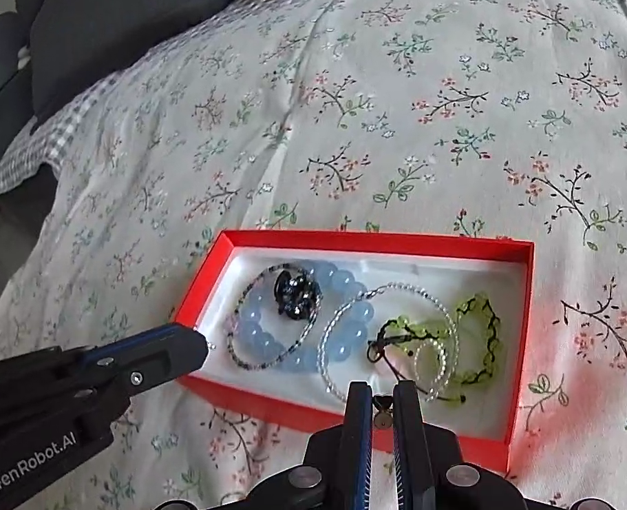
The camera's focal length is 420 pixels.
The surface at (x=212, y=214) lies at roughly 34.7 cm from the camera.
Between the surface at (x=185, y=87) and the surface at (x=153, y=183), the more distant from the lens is the surface at (x=185, y=87).
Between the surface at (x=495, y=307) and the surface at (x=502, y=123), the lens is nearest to the surface at (x=495, y=307).
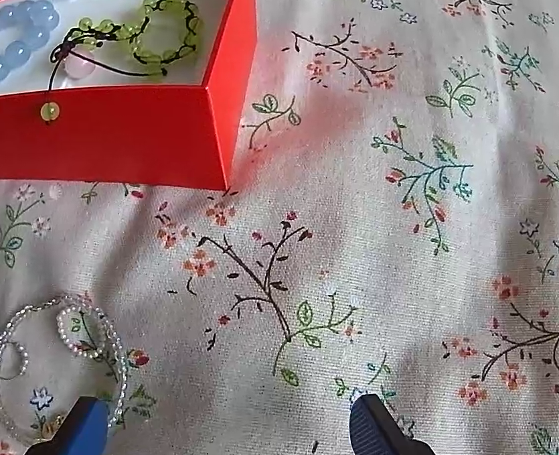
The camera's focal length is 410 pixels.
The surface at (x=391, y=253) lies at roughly 14.8 cm from the camera.
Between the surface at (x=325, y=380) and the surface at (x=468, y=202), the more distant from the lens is the surface at (x=468, y=202).
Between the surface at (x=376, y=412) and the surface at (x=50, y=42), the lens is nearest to the surface at (x=376, y=412).
